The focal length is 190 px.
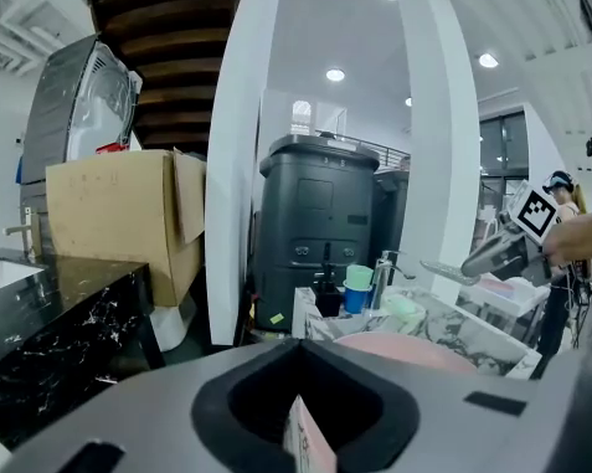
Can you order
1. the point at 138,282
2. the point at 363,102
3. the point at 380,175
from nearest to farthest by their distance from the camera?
the point at 138,282 < the point at 380,175 < the point at 363,102

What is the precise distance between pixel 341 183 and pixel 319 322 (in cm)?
64.2

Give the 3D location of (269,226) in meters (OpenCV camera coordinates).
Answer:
(-0.116, -0.045, 0.832)

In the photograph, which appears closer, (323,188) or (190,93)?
(323,188)

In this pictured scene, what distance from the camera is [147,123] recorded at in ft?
5.251

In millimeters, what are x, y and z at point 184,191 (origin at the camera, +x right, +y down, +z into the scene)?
(-313, -130, 481)

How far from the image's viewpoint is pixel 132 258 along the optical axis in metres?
0.443

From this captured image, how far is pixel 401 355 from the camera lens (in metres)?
0.236

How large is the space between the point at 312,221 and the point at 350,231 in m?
0.198

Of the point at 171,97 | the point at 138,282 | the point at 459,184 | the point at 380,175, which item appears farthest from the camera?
the point at 171,97

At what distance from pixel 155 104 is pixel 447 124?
2.400m

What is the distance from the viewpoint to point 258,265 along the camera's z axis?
35.41 inches

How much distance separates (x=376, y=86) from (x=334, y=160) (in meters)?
4.682

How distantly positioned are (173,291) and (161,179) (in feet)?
1.092

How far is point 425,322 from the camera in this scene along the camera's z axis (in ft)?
1.616

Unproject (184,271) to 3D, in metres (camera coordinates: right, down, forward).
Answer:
(-0.386, 0.115, 0.583)

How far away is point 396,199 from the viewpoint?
1.047 metres

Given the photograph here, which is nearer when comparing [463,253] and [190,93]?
[463,253]

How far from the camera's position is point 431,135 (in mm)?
635

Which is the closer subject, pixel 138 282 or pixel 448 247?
pixel 138 282

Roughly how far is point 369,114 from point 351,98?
54.9 cm

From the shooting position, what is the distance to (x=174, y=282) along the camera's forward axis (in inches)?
20.09

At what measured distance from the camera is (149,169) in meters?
0.406
